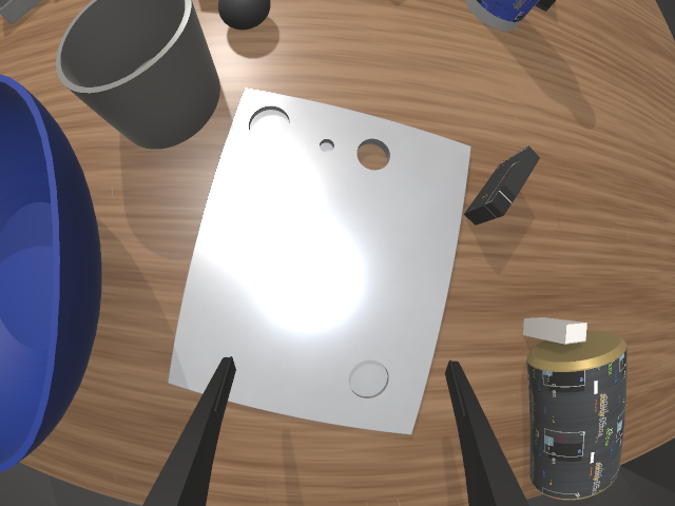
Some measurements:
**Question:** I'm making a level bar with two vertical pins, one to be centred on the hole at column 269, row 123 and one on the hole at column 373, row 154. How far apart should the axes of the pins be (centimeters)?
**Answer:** 7.1

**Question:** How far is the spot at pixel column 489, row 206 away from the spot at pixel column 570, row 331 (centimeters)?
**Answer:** 9.5

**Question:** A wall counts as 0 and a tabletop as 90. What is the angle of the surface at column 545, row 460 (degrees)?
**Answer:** 11

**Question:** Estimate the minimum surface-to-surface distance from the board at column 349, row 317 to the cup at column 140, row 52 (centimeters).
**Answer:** 1.8

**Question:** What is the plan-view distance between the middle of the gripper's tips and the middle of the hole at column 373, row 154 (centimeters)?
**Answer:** 12.3

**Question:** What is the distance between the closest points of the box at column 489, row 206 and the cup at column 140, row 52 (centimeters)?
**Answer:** 18.8

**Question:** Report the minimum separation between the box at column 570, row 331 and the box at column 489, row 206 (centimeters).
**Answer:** 7.9

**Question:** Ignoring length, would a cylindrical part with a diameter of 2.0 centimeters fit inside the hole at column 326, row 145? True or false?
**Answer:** false

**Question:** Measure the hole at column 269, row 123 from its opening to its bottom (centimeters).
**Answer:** 0.6

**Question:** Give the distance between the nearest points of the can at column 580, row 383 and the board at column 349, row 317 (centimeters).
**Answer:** 6.7

